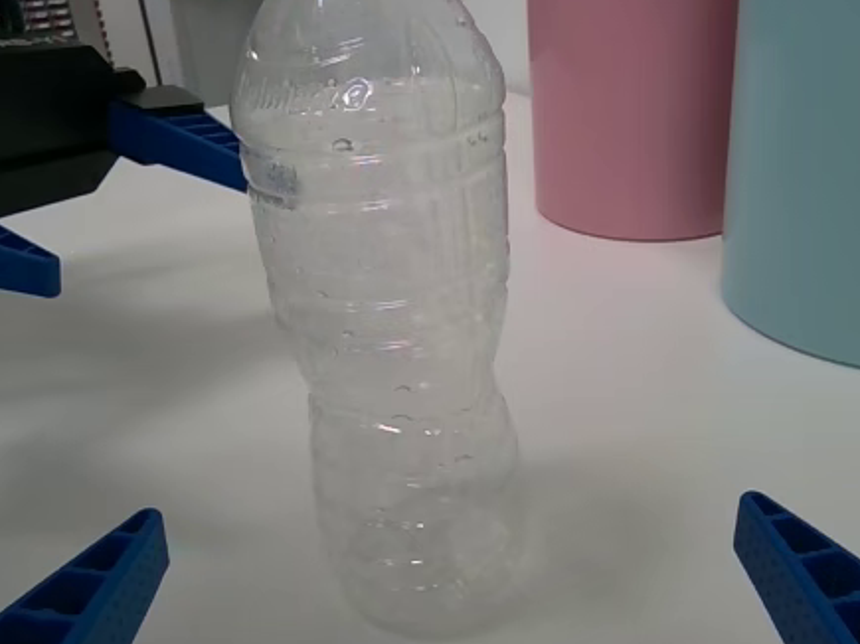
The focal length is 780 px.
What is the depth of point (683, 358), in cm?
35.5
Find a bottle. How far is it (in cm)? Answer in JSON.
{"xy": [370, 129], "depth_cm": 15.8}
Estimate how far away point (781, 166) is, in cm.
33.0
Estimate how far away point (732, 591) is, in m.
0.23
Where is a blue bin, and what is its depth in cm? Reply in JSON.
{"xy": [829, 161], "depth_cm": 30.9}
